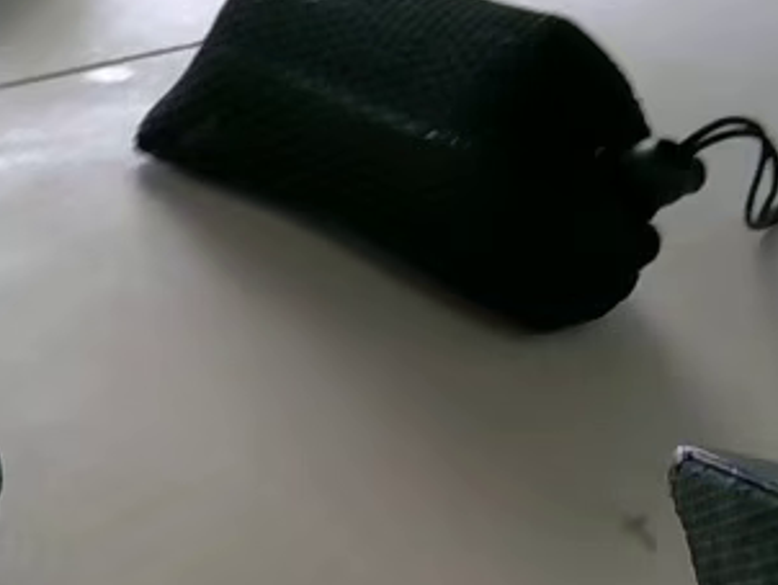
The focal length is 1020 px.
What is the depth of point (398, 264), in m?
0.255
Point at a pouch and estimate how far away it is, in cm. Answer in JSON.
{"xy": [416, 122], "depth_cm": 22.8}
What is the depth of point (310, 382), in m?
0.218
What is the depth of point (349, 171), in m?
0.241
